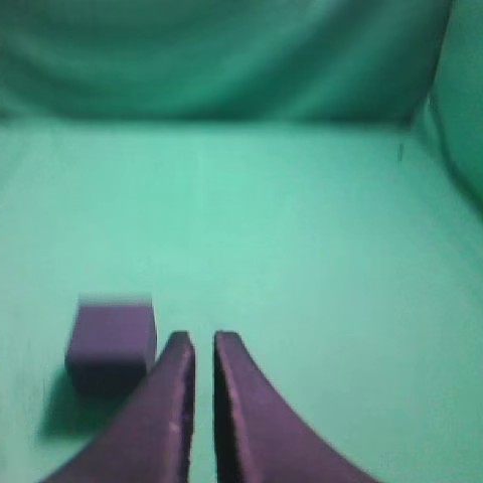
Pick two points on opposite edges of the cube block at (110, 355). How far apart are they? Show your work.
Physical span ≈ 7.1 cm
Edges: (109, 302), (112, 397)
Apparent span = √((112 − 109)² + (397 − 302)²) = 95 px
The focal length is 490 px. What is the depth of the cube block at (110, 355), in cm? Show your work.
Depth = focal length × physical span / apparent span = 490 × 7.1 / 95 = 36.6 cm
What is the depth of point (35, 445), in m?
0.342
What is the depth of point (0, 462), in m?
0.334
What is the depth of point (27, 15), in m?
0.643
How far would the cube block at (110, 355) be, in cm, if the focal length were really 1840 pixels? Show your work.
Depth = focal length × physical span / apparent span = 1840 × 7.1 / 95 = 137.5 cm
